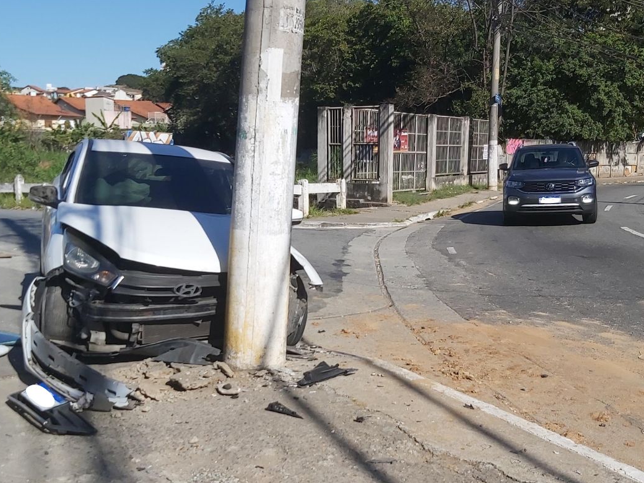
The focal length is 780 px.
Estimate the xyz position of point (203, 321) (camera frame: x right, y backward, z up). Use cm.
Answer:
(-81, -528, -54)

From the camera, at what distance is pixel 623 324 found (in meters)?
7.67

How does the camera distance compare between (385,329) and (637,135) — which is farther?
(637,135)

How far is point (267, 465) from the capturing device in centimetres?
395

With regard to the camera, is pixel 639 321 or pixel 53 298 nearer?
pixel 53 298

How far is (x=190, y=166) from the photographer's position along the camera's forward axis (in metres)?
7.06

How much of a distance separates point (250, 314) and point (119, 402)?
1.02 metres

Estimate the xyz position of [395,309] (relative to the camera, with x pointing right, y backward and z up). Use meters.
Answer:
(0.77, -8.20, -0.72)

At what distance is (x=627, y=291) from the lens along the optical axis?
9.26 metres

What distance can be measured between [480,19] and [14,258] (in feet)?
96.9

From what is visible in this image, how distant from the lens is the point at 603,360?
20.8 ft

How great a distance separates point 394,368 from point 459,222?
497 inches

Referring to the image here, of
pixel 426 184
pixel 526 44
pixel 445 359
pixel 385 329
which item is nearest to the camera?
pixel 445 359

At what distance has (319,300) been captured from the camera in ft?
27.8

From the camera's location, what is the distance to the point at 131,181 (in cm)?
669

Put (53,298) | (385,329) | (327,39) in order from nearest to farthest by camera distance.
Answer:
(53,298)
(385,329)
(327,39)

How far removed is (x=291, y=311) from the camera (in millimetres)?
5834

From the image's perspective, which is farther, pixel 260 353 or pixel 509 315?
pixel 509 315

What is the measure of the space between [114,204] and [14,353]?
141cm

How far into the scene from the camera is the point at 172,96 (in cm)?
6043

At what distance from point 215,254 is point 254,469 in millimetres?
1843

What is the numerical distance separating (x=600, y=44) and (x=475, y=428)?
37290 mm

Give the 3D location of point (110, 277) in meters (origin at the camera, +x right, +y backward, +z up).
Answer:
(-1.37, -4.97, -0.24)
